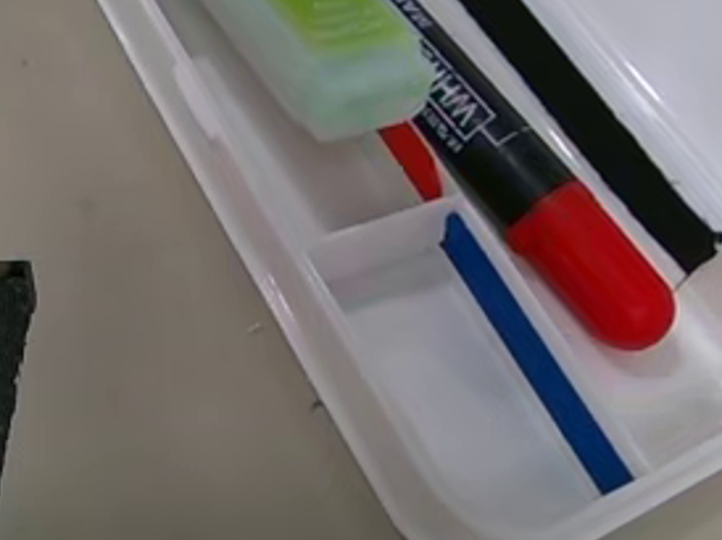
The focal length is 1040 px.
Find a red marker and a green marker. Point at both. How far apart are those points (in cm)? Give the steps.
Red marker: pixel (544, 209), depth ~ 20.0 cm
Green marker: pixel (333, 51), depth ~ 18.9 cm
Gap in the image plane ~ 5.0 cm
Depth gap = 20.0 - 18.9 = 1.1 cm
Distance = sqrt(gap in the image plane**2 + depth gap**2) = sqrt(5.0**2 + 1.1**2) = 5.1 cm
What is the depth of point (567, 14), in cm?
23.3
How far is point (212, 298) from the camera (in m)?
0.196
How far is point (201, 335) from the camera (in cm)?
19.0
